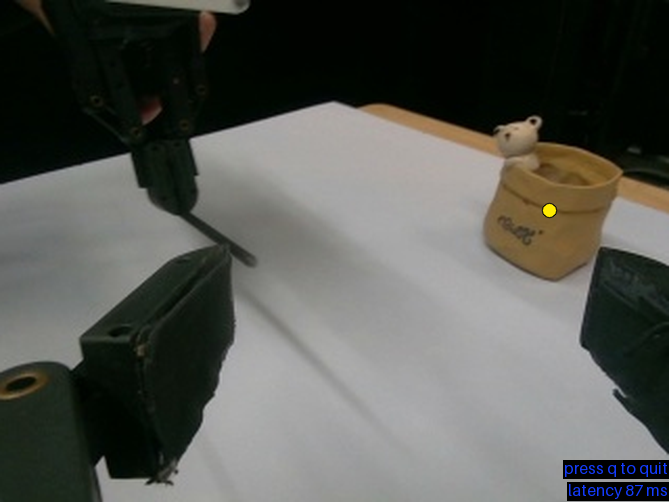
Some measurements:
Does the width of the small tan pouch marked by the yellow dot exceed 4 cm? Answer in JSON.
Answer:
{"value": true}
